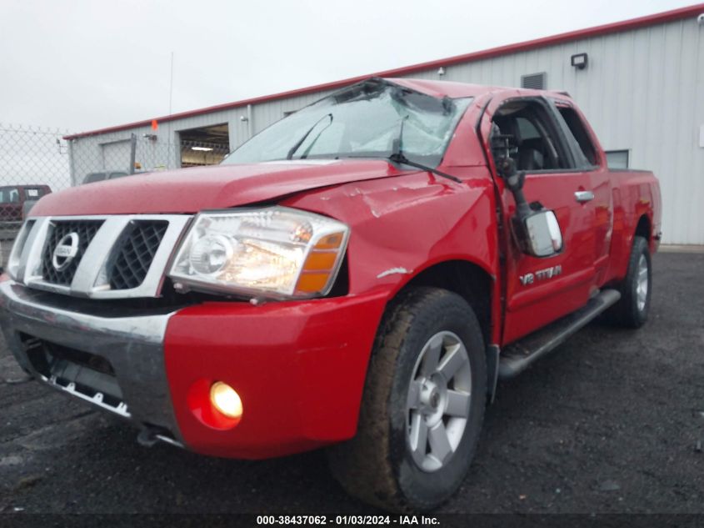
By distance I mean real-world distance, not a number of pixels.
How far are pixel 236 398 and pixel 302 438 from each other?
0.73ft

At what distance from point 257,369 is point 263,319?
0.14m

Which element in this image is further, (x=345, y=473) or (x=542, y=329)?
(x=542, y=329)

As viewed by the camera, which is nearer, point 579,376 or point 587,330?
point 579,376

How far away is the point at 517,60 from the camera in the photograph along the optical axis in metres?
12.2

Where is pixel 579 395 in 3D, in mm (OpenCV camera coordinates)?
(1276, 739, 3160)

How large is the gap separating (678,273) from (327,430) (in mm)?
7460

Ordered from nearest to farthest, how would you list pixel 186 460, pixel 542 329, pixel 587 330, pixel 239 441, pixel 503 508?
pixel 239 441
pixel 503 508
pixel 186 460
pixel 542 329
pixel 587 330

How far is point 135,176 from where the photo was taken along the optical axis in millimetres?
2275

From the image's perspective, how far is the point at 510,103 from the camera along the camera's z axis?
118 inches

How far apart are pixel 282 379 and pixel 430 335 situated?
600 mm

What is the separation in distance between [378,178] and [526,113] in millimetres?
1741

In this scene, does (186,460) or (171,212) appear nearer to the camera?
(171,212)

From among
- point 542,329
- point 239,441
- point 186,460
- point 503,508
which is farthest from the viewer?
point 542,329

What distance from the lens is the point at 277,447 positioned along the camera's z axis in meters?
1.63

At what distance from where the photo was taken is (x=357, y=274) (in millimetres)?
1671

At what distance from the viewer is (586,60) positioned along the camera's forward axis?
37.1 ft

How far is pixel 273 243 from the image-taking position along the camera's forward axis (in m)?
1.63

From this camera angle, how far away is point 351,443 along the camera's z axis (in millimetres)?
1779

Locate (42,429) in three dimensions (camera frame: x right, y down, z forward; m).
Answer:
(-1.50, 0.80, 2.73)

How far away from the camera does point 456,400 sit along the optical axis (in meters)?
2.11

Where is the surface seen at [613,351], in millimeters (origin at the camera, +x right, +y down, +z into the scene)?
(1856, 621, 3996)

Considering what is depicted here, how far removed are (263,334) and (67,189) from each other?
4.12 feet
